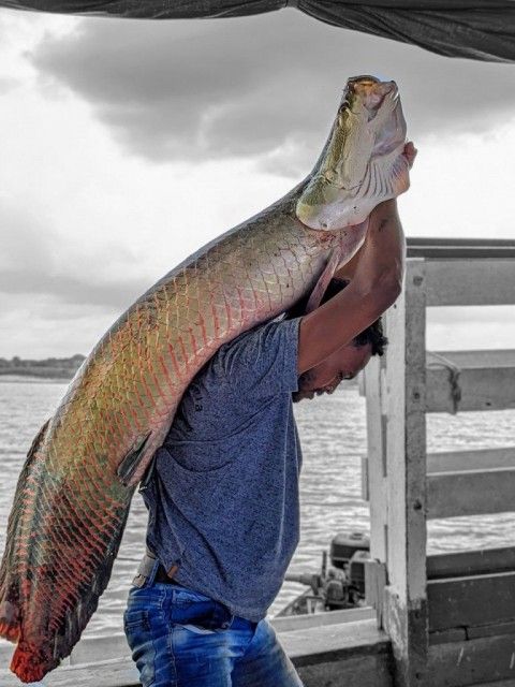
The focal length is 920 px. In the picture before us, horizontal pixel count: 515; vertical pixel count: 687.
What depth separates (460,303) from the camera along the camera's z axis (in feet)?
11.5

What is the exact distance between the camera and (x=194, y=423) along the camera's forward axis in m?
1.91

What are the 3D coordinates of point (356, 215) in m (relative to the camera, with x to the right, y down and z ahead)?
(0.19, -0.25, 1.81)

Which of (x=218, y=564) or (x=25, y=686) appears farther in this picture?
(x=25, y=686)

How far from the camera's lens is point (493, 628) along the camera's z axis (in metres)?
3.48

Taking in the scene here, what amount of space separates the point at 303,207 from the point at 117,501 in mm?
726

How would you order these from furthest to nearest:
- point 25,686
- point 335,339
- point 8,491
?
point 8,491, point 25,686, point 335,339

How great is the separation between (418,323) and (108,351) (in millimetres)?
1673

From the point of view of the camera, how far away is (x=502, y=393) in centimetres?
357

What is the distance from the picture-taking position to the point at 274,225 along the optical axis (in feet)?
6.18

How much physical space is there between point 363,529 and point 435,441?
22.9m

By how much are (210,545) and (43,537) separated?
36 cm

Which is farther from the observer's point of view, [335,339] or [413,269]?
[413,269]

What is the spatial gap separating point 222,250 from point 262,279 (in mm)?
110

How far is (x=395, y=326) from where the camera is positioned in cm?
338

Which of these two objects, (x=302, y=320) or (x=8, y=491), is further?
(x=8, y=491)

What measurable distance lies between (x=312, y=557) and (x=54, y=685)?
7657 millimetres

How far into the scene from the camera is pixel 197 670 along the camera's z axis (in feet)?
6.15

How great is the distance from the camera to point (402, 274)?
186 centimetres

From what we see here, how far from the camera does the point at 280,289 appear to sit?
6.15 ft

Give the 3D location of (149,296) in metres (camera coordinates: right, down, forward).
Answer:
(-0.22, -0.10, 1.93)

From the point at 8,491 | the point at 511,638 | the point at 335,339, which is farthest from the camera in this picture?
the point at 8,491

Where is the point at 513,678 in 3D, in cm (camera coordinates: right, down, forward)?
(97, 127, 350)
